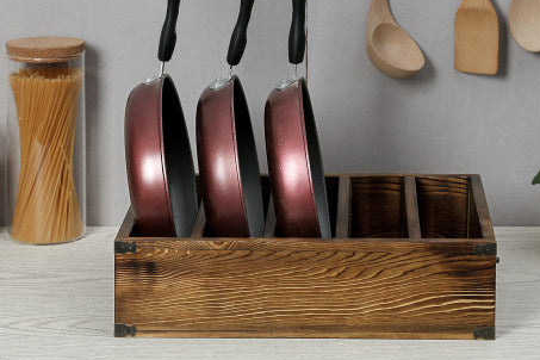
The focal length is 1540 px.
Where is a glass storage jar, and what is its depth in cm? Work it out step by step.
Location: (47, 140)
Edges: (44, 37), (47, 242)
Apparent size = √((47 - 44)² + (242 - 37)²) = 205 px
True size ≈ 27.6 cm
Distance from the camera = focal length · true size / apparent size = 1540 · 27.6 / 205 = 207.3 cm
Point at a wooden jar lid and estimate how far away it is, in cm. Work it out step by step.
Location: (44, 49)
Edges: (6, 50), (84, 48)
Apparent size = √((84 - 6)² + (50 - 48)²) = 78 px
True size ≈ 10.3 cm
Distance from the camera = focal length · true size / apparent size = 1540 · 10.3 / 78 = 203.4 cm
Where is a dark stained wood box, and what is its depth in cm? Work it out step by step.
Location: (326, 281)
Edges: (115, 299), (494, 249)
Apparent size = √((494 - 115)² + (299 - 249)²) = 382 px
True size ≈ 45.0 cm
Distance from the camera = focal length · true size / apparent size = 1540 · 45.0 / 382 = 181.4 cm
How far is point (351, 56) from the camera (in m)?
2.132
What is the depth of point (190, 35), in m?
2.125
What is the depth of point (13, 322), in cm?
186.1
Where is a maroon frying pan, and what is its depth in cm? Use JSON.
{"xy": [162, 137], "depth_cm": 181.2}
